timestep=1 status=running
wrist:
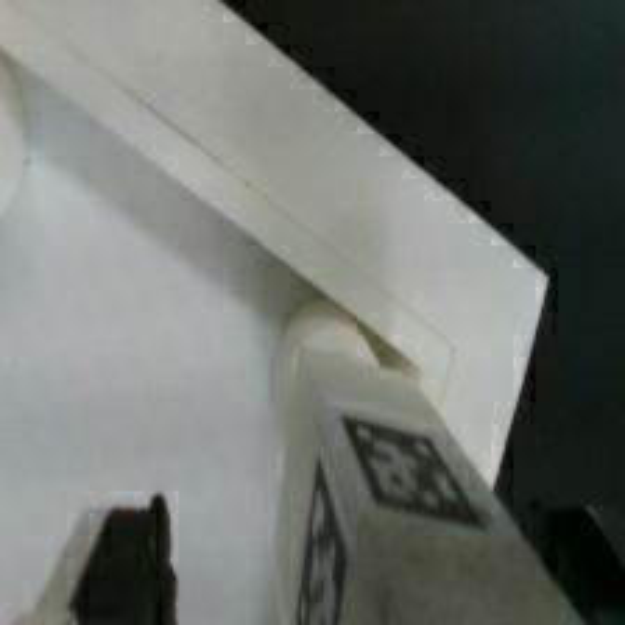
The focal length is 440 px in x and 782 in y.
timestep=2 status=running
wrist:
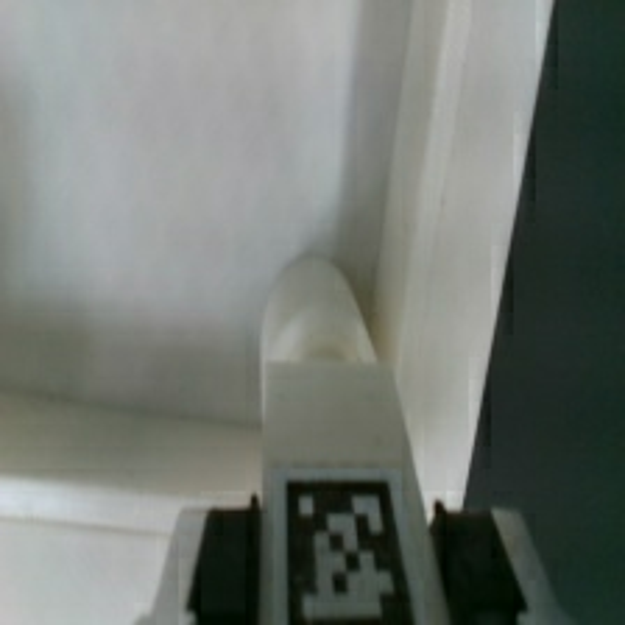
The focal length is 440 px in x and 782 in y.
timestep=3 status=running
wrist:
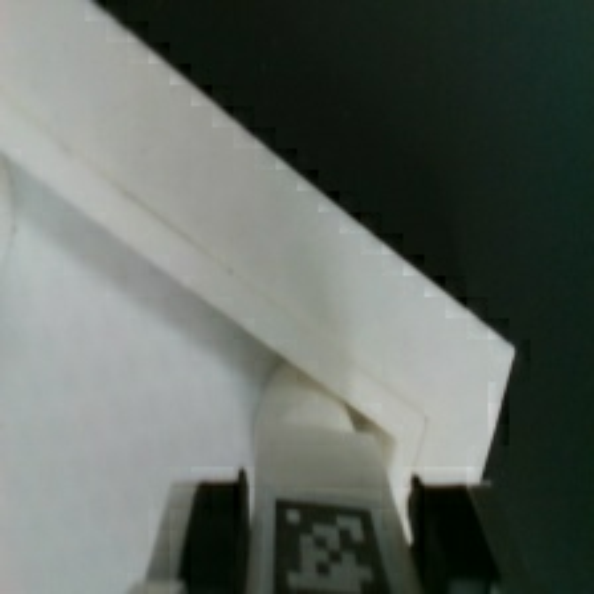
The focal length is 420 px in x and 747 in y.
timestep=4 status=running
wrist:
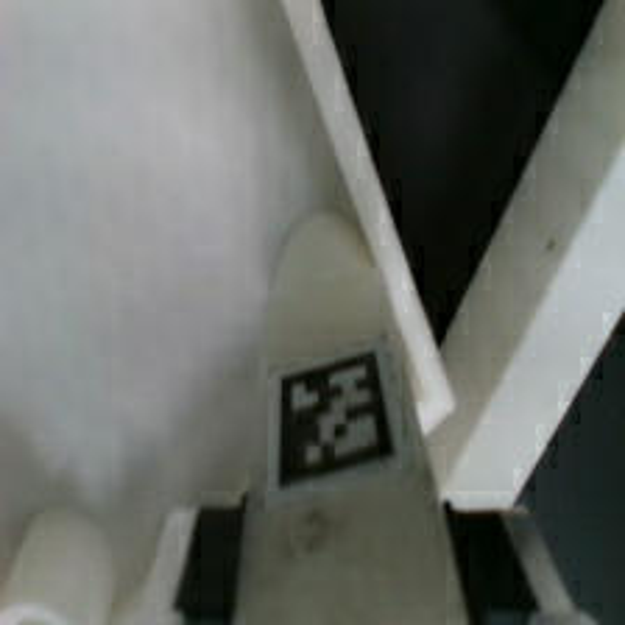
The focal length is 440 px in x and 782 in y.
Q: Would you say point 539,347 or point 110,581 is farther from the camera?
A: point 110,581
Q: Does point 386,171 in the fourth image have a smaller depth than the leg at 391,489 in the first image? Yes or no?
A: no
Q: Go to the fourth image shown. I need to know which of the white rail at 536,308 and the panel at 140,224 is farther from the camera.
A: the panel
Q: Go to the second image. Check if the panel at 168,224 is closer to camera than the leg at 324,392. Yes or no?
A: no
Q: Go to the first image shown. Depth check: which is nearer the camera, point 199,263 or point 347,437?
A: point 347,437
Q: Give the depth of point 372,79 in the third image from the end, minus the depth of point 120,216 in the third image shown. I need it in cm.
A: 2.6 cm
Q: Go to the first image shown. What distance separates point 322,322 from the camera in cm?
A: 12.5 cm
